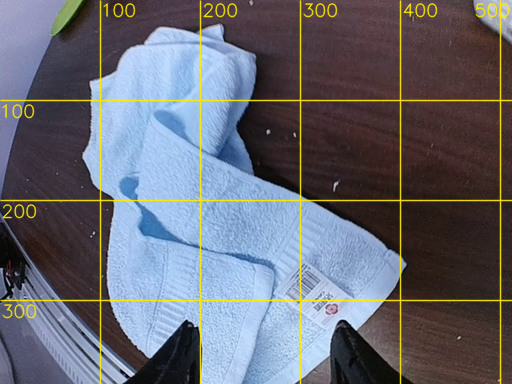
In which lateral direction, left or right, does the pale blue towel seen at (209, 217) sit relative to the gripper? Left
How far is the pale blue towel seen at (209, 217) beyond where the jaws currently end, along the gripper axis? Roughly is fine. Around 10 cm
